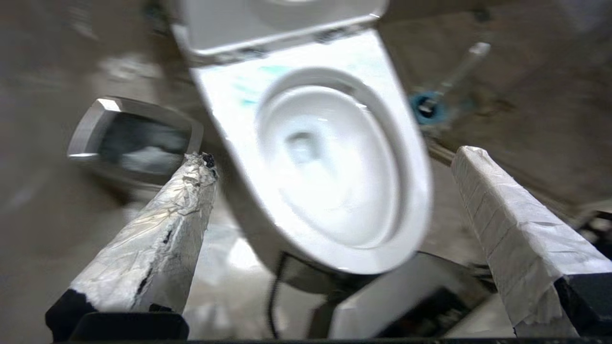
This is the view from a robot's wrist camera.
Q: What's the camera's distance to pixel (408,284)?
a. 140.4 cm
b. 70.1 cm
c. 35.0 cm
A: b
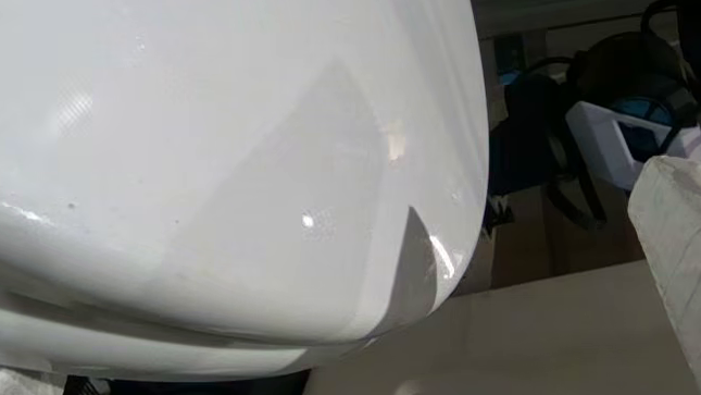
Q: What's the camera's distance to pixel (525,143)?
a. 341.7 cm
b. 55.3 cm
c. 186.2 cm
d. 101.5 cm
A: b
